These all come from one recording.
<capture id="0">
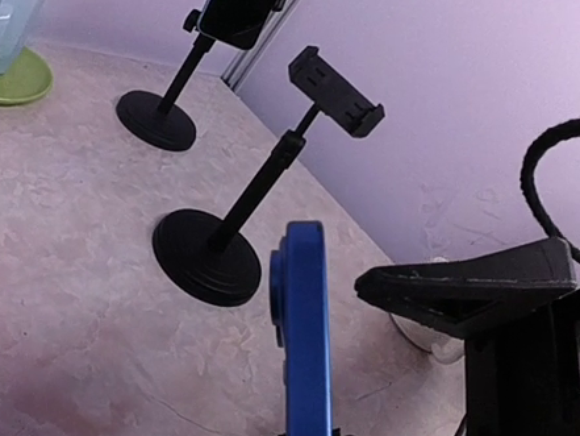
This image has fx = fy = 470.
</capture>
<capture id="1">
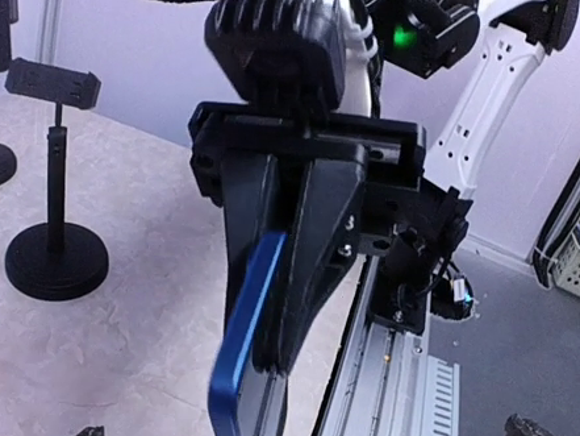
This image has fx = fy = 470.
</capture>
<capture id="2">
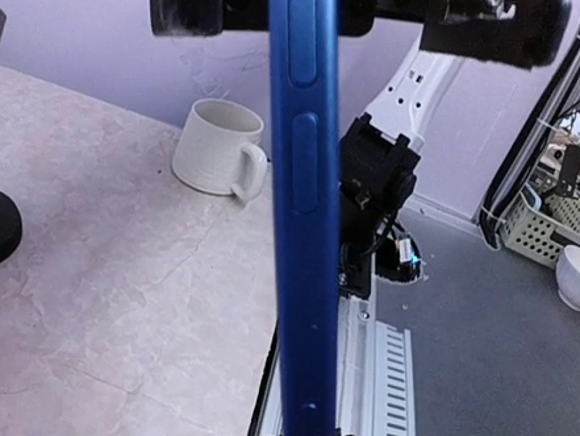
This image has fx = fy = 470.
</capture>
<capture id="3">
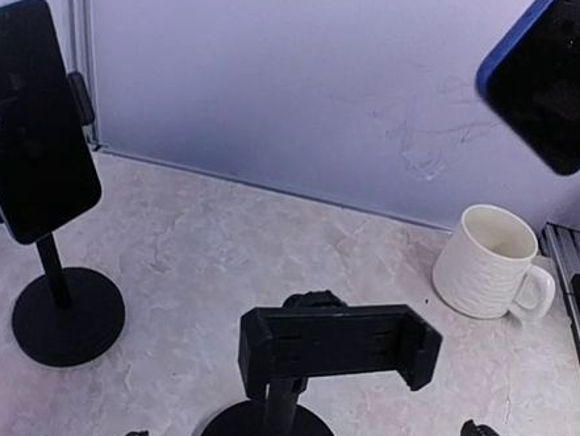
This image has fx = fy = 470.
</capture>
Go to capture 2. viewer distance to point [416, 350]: 44 cm.
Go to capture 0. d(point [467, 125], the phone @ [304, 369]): 71 cm.
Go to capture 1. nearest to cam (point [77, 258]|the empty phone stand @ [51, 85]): The empty phone stand @ [51, 85].
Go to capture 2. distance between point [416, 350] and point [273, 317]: 15 cm.
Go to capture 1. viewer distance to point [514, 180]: 70 cm.
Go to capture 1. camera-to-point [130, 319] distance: 42 cm.
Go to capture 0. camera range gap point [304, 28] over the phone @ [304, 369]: 78 cm.
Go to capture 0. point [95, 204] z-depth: 40 cm.
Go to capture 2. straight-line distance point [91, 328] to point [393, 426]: 26 cm.
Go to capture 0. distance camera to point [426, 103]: 74 cm.
